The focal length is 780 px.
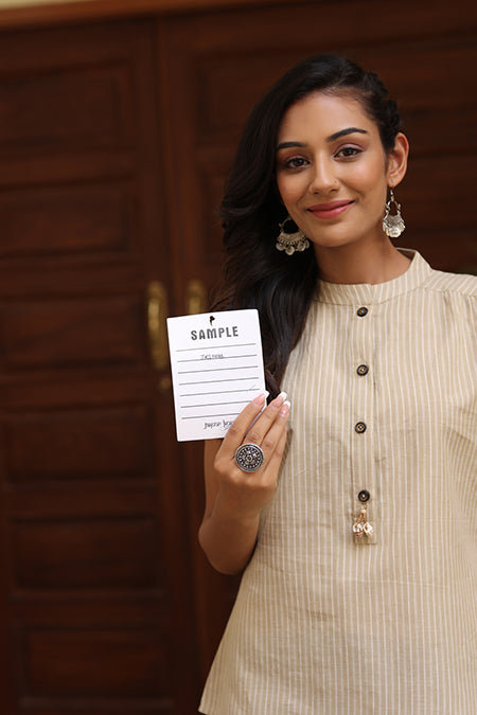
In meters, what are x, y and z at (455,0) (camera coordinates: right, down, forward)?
(0.63, -1.04, 2.26)

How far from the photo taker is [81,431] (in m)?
2.56

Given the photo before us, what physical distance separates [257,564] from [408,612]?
0.26 m

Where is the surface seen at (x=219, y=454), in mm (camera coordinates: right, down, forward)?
(-28, 145, 1157)

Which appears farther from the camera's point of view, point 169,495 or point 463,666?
point 169,495

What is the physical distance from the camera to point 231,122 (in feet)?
7.78

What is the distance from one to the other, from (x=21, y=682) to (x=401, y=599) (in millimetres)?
1986

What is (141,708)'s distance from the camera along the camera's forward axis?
2611 mm

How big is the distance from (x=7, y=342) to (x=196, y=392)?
1576 millimetres

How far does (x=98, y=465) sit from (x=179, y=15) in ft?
4.72

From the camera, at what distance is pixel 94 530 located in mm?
2584

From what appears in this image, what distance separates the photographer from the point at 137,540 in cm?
256

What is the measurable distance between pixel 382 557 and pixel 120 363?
1.50 meters

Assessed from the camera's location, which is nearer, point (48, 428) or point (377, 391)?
point (377, 391)

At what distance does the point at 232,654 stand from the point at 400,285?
679 mm

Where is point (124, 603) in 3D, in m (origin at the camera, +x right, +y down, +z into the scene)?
(-0.38, 0.82, 2.58)

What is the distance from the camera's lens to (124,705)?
8.59 feet

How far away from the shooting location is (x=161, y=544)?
2.55m

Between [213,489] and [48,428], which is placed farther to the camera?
[48,428]

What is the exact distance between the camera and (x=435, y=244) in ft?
7.72

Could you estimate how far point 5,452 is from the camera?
2.60 meters
